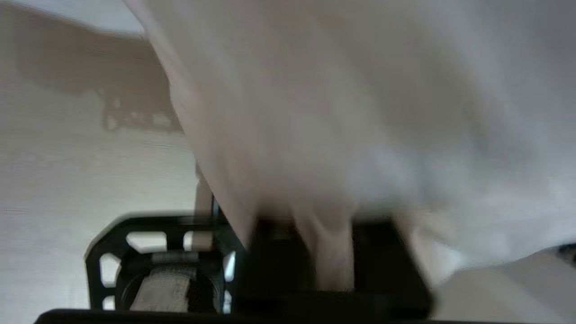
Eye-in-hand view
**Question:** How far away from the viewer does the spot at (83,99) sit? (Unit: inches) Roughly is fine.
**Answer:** Approximately 25 in.

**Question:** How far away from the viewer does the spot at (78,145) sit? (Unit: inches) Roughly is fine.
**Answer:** Approximately 26 in.

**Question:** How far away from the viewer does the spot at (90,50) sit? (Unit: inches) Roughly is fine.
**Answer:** Approximately 24 in.

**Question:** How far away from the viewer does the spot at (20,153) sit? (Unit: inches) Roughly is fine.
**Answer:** Approximately 25 in.

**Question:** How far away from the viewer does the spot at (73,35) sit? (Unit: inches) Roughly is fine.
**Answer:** Approximately 24 in.

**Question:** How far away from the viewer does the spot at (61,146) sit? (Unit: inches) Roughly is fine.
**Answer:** Approximately 26 in.

